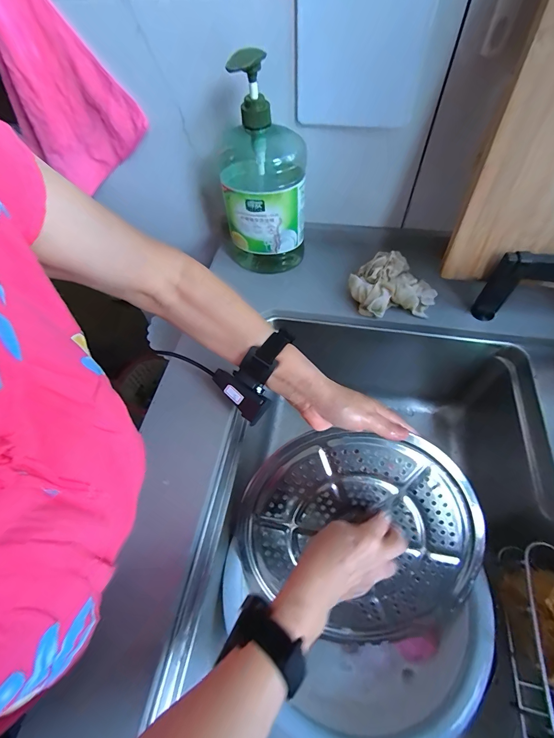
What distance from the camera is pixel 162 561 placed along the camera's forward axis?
1.376 feet

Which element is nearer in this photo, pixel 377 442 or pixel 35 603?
pixel 35 603

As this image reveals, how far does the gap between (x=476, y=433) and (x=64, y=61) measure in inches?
34.04

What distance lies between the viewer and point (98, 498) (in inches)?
9.28

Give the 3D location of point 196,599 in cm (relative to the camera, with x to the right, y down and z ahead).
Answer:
(-9.0, 25.8, 37.5)

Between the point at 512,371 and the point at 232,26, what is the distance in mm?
584

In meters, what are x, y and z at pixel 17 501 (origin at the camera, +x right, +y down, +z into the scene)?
(-0.138, 0.071, 0.178)

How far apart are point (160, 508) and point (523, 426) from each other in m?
0.515

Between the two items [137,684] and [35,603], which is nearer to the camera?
[35,603]

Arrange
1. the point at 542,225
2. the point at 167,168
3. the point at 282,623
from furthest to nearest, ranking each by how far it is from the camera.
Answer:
the point at 167,168 > the point at 542,225 > the point at 282,623

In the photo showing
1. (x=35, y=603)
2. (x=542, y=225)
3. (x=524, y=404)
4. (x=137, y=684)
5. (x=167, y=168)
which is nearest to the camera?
(x=35, y=603)

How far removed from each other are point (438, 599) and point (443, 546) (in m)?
0.071

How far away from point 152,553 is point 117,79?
64.8 centimetres

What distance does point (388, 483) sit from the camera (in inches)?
15.83

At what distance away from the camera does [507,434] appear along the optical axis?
1.910ft

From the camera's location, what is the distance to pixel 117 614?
14.38 inches

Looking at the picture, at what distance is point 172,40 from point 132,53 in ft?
0.210

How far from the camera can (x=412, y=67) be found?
0.413m

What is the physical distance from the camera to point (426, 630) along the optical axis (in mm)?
424

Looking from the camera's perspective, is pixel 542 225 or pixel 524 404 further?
pixel 524 404

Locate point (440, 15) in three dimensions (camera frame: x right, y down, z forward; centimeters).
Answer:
(17.6, -37.9, 35.8)

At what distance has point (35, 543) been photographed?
181mm

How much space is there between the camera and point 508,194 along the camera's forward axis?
391mm
